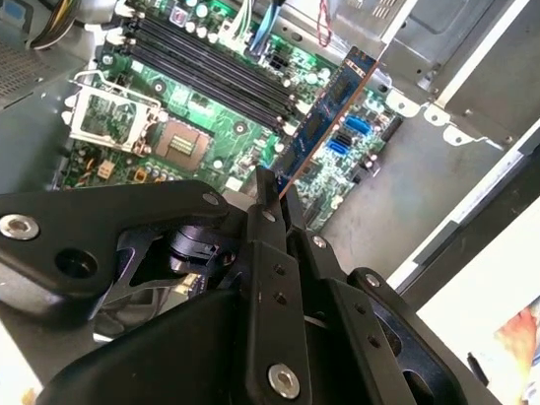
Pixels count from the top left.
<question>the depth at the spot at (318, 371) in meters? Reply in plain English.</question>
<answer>Roughly 0.077 m.</answer>
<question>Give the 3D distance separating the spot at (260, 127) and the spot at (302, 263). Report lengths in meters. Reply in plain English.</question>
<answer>0.238 m</answer>
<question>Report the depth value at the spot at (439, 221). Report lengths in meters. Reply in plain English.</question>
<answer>It's roughly 0.247 m from the lens.</answer>
